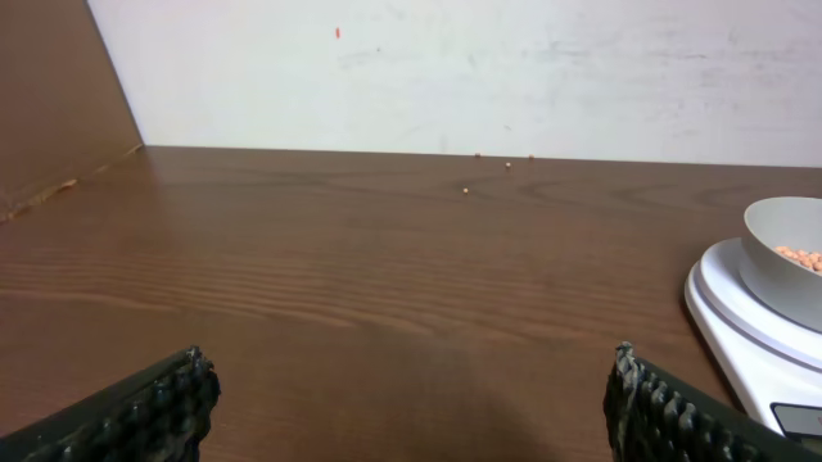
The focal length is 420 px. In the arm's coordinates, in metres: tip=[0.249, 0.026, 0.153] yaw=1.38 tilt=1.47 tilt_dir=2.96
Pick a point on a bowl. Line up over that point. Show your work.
Bowl: pixel (784, 218)
Spot straight below the gripper: below the picture
Gap right in the picture ~ 0.281 m
Gap up in the picture ~ 0.213 m
Picture right, in the arm's axes = (cos(yaw), sin(yaw)) = (cos(1.38), sin(1.38)) = (0.190, 0.982)
Picture up, in the arm's axes = (-sin(yaw), cos(yaw)) = (-0.982, 0.190)
Move = gap right * picture right + gap up * picture up = 0.281 * (0.190, 0.982) + 0.213 * (-0.982, 0.190) = (-0.156, 0.316) m
Target = tip + move = (0.249, 0.026) + (-0.156, 0.316) = (0.093, 0.342) m
Length of the move = sqrt((-0.156)**2 + 0.316**2) = 0.352 m
Lined up before moving (within 0.02 m)? 0.352 >= 0.02, so no
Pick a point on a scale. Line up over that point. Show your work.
Scale: pixel (766, 348)
Spot straight below the gripper: below the picture
Gap right in the picture ~ 0.223 m
Gap up in the picture ~ 0.123 m
Picture right, in the arm's axes = (cos(yaw), sin(yaw)) = (cos(1.38), sin(1.38)) = (0.190, 0.982)
Picture up, in the arm's axes = (-sin(yaw), cos(yaw)) = (-0.982, 0.190)
Move = gap right * picture right + gap up * picture up = 0.223 * (0.190, 0.982) + 0.123 * (-0.982, 0.190) = (-0.078, 0.242) m
Target = tip + move = (0.249, 0.026) + (-0.078, 0.242) = (0.171, 0.268) m
Length of the move = sqrt((-0.078)**2 + 0.242**2) = 0.254 m
Lined up before moving (within 0.02 m)? 0.254 >= 0.02, so no
